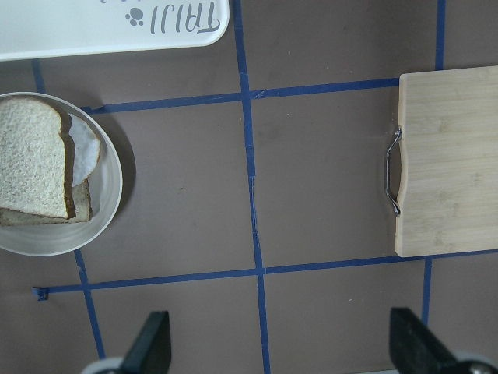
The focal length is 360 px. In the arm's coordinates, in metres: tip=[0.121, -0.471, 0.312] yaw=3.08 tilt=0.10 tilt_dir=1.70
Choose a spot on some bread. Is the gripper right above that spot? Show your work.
Bread: pixel (36, 146)
Spot straight below the gripper: (255, 181)
Error right in the image ≈ -0.250 m
Error up in the image ≈ 0.057 m
Image right, in the arm's axes = (cos(yaw), sin(yaw)) = (cos(3.08), sin(3.08)) = (-0.998, 0.062)
Image up, in the arm's axes = (-sin(yaw), cos(yaw)) = (-0.062, -0.998)
Move = error right × image right + error up × image up = -0.250 × (-0.998, 0.062) + 0.057 × (-0.062, -0.998) = (0.246, -0.072) m
New position = tip + move = (0.121, -0.471) + (0.246, -0.072) = (0.367, -0.543) m
Distance to move = √(0.246² + (-0.072)²) = 0.256 m
Lined up (within 0.02 m)? 0.256 ≥ 0.02, so no
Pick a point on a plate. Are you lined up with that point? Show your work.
Plate: pixel (52, 239)
Spot straight below the gripper: (255, 181)
Error right in the image ≈ -0.271 m
Error up in the image ≈ -0.071 m
Image right, in the arm's axes = (cos(yaw), sin(yaw)) = (cos(3.08), sin(3.08)) = (-0.998, 0.062)
Image up, in the arm's axes = (-sin(yaw), cos(yaw)) = (-0.062, -0.998)
Move = error right × image right + error up × image up = -0.271 × (-0.998, 0.062) + (-0.071) × (-0.062, -0.998) = (0.275, 0.054) m
New position = tip + move = (0.121, -0.471) + (0.275, 0.054) = (0.396, -0.417) m
Distance to move = √(0.275² + 0.054²) = 0.280 m
Lined up (within 0.02 m)? 0.280 ≥ 0.02, so no
